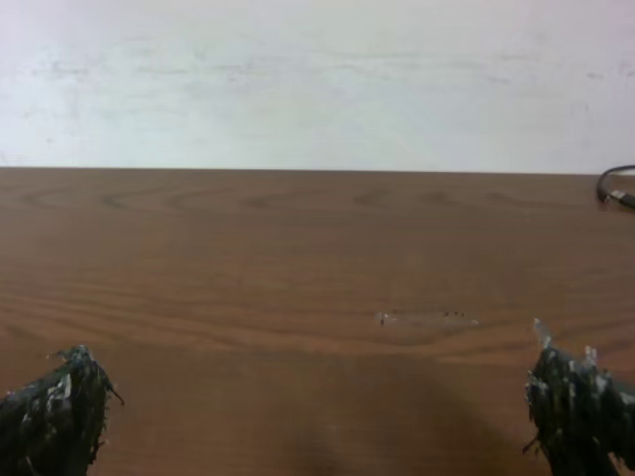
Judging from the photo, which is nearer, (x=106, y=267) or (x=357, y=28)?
(x=106, y=267)

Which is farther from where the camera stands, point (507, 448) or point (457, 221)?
point (457, 221)

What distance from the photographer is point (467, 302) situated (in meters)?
0.37

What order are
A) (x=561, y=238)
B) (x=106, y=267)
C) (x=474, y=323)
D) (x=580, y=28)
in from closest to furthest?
(x=474, y=323) < (x=106, y=267) < (x=561, y=238) < (x=580, y=28)

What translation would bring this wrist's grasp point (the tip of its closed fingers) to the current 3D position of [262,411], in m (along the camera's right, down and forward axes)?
(-0.034, 0.080, 0.187)

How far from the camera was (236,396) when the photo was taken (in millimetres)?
294

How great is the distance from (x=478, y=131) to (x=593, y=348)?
0.34 meters

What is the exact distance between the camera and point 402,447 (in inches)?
10.27

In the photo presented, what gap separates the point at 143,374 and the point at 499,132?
0.52m

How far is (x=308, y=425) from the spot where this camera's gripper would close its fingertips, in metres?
0.20

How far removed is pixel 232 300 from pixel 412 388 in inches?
6.67

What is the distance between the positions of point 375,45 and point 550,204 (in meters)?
0.29

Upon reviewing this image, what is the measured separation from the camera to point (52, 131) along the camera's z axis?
624 mm

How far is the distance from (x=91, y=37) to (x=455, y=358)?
1.906ft

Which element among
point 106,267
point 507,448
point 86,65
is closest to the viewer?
point 507,448

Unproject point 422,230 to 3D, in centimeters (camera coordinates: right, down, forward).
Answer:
(11.6, -0.8, 47.8)

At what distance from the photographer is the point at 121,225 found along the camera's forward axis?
49.6cm

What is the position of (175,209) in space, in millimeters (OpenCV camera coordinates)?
(-177, -35, 530)

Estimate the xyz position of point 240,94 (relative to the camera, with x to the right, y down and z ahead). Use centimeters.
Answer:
(-10.5, -19.4, 57.6)

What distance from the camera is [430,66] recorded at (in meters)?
0.54

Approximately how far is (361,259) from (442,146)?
0.832 feet

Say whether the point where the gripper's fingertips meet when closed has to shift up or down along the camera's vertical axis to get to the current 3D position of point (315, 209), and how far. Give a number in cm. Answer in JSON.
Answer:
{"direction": "up", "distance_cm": 6.9}

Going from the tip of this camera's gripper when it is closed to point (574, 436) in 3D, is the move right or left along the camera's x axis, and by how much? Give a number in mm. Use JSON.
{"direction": "right", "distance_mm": 52}

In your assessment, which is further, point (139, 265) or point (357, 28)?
point (357, 28)

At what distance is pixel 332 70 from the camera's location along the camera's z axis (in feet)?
1.81

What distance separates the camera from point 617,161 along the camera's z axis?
586mm

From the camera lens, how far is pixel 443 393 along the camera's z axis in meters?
0.29
